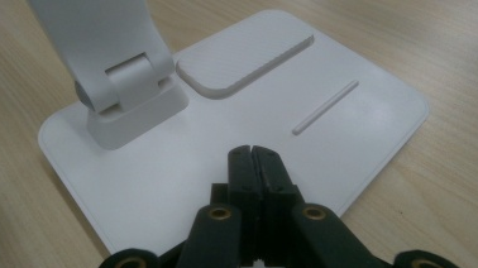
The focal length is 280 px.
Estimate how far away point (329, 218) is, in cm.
6.7
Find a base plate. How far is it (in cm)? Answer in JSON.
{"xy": [139, 186], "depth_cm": 11.3}
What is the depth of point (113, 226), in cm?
10.4
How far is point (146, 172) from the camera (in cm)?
11.7
